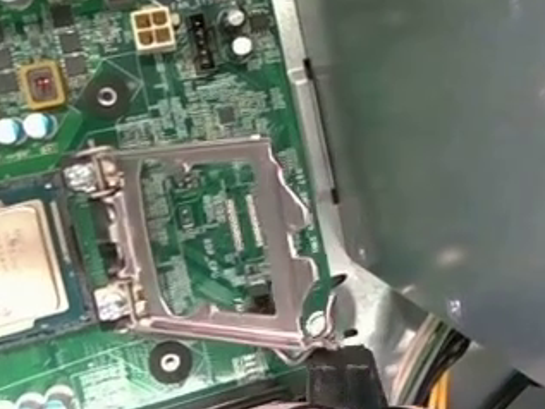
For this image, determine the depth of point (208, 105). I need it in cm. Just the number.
19.0
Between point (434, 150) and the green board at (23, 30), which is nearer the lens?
point (434, 150)
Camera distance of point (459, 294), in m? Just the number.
0.132
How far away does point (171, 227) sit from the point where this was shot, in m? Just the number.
0.191
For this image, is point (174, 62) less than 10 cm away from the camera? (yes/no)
No
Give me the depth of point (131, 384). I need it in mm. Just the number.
194
